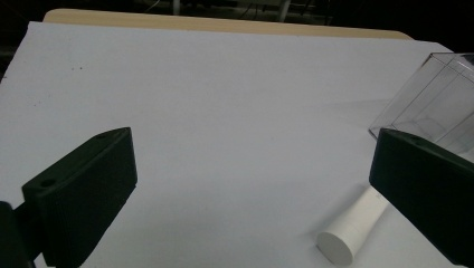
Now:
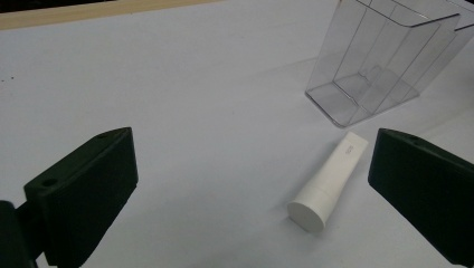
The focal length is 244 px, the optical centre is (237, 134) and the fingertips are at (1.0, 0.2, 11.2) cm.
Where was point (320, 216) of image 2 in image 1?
[350, 248]
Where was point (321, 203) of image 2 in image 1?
[352, 237]
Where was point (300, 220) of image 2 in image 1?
[327, 251]
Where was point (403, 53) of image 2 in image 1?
[454, 110]
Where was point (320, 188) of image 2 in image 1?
[352, 222]
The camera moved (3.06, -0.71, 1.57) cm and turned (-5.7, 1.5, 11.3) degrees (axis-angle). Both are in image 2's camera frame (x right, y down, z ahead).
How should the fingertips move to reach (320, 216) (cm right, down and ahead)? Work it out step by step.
Same point in image 1: (350, 248)
Lens distortion: small
Without the rotation = (350, 248) rotated by (5.7, -1.5, -11.3) degrees = (355, 196)
Shift in x = 355 - 320 = 35 px
Pixels from centre = 355 - 237 = 118 px
Depth = (focal length * move right - pixels from centre * move ahead) / shift = (244 * 3.06 - 118 * 1.57) / 35 = (746.64 - 185.26) / 35 = 561.38 / 35 = 16.0 cm
Right of the camera = (x - centre x) * depth / focal length = (320 - 237) * 16.0 / 244 = 5.4 cm
Down from the camera = (y - centre y) * depth / focal length = (216 - 134) * 16.0 / 244 = 5.4 cm
From the fingertips = (right, down, depth) - fingertips = (5.4, 5.4, 16.0) - (1.0, 0.2, 11.2) = (4.4, 5.2, 4.8) cm
Between the fingers? no
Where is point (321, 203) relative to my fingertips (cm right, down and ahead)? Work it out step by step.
Same point in image 1: (352, 237)
Lens distortion: small
Without the rotation = (352, 237) rotated by (5.7, -1.5, -11.3) degrees = (356, 186)
Shift in x = 356 - 321 = 35 px
Pixels from centre = 356 - 237 = 119 px
Depth = (focal length * move right - pixels from centre * move ahead) / shift = (244 * 3.06 - 119 * 1.57) / 35 = (746.64 - 186.83) / 35 = 559.81 / 35 = 16.0 cm
Right of the camera = (x - centre x) * depth / focal length = (321 - 237) * 16.0 / 244 = 5.5 cm
Down from the camera = (y - centre y) * depth / focal length = (203 - 134) * 16.0 / 244 = 4.5 cm
From the fingertips = (right, down, depth) - fingertips = (5.5, 4.5, 16.0) - (1.0, 0.2, 11.2) = (4.5, 4.3, 4.8) cm
Between the fingers? no
